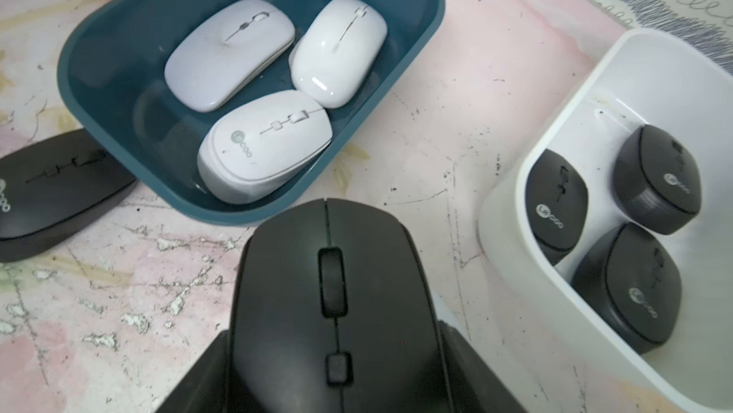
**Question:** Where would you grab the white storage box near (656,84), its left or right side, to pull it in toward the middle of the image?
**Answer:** left

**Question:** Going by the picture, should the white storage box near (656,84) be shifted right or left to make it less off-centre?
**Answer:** left

